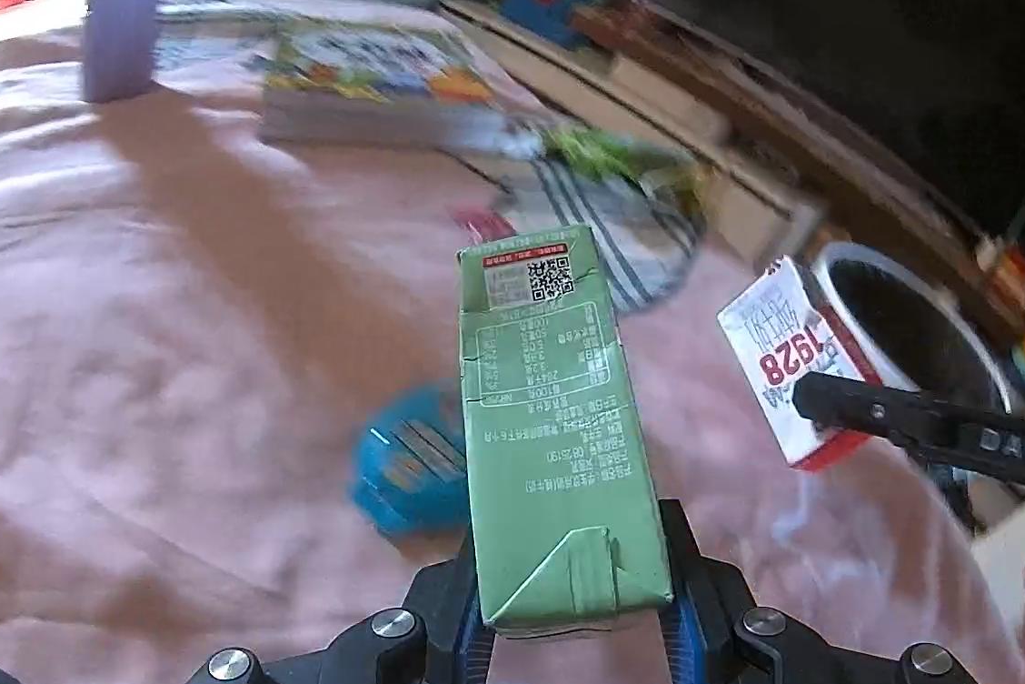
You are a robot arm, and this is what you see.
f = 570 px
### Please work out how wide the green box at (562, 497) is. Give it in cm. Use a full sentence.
The span of the green box at (562, 497) from edge to edge is 3.2 centimetres.

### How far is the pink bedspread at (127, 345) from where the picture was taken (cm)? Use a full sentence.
The depth of the pink bedspread at (127, 345) is 15.0 centimetres.

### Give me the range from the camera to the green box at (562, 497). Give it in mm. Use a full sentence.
The distance from the camera to the green box at (562, 497) is 95 millimetres.

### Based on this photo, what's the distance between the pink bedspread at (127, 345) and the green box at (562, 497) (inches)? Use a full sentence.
The segment joining the pink bedspread at (127, 345) and the green box at (562, 497) has a length of 6.6 inches.

